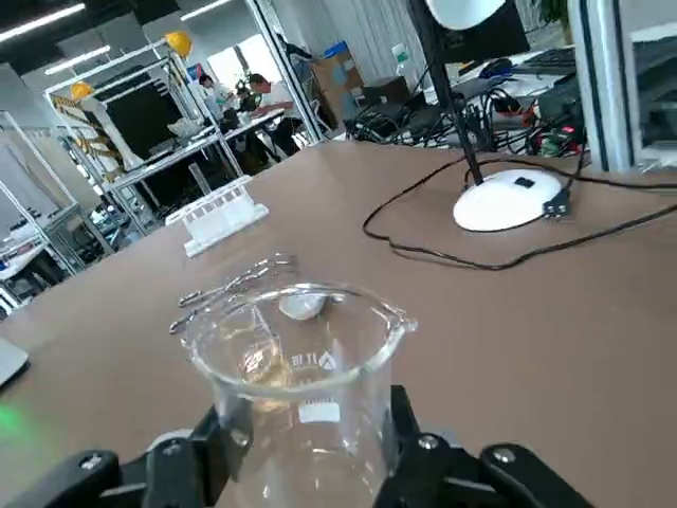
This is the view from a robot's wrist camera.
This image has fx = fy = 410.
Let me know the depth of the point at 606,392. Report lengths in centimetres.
28.1 centimetres.
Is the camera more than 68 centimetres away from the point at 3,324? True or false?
True.
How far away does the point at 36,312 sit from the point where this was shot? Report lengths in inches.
44.5 inches.
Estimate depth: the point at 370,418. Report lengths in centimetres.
11.9 centimetres.
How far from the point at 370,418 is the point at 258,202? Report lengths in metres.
1.057 metres.
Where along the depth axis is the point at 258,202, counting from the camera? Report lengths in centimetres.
113.1 centimetres.
